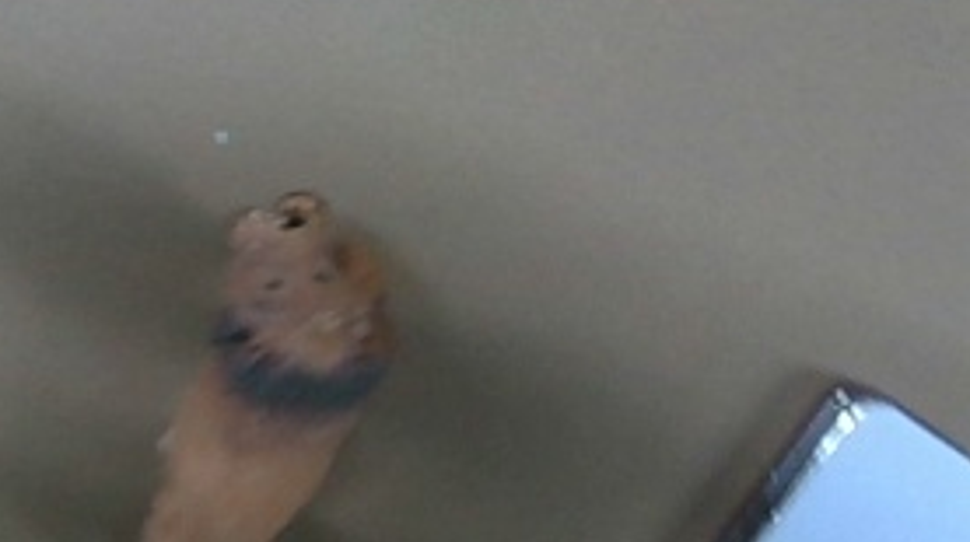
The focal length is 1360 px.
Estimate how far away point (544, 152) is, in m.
0.30
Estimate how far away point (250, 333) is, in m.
0.25
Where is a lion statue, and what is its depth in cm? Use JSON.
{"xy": [264, 428], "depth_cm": 25.5}
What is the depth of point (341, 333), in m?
0.25
